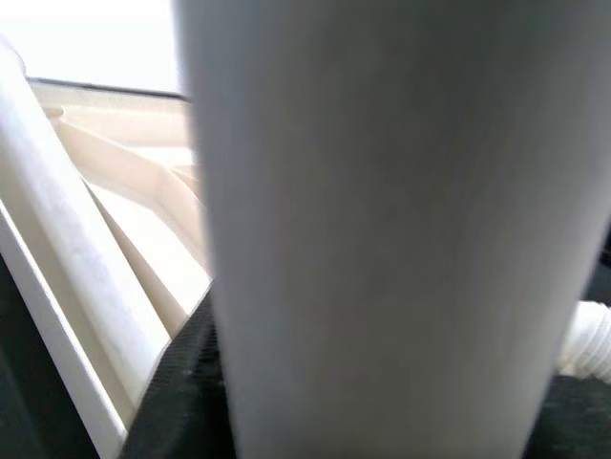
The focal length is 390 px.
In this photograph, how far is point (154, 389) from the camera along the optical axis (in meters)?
0.06

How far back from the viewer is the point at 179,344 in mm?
66

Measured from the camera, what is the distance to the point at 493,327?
0.05m

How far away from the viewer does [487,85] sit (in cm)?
4.2

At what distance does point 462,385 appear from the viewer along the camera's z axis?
58mm

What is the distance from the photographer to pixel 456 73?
0.136 feet

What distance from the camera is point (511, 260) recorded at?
50 mm

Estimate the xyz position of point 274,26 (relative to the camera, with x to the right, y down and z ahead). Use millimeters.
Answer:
(-3, -22, 43)

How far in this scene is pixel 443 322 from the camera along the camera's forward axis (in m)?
0.05

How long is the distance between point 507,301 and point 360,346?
0.071ft

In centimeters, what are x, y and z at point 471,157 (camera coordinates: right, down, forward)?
(2.0, -0.8, 4.5)

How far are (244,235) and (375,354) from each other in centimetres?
2.6

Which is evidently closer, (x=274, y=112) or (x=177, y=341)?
(x=274, y=112)

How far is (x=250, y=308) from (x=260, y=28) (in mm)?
39

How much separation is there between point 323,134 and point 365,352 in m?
0.03

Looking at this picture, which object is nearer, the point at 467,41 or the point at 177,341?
the point at 467,41

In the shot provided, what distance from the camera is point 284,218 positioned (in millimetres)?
51

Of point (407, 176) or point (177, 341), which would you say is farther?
point (177, 341)

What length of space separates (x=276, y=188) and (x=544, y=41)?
0.03 m

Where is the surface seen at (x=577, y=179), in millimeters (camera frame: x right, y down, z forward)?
(35, -6, 49)
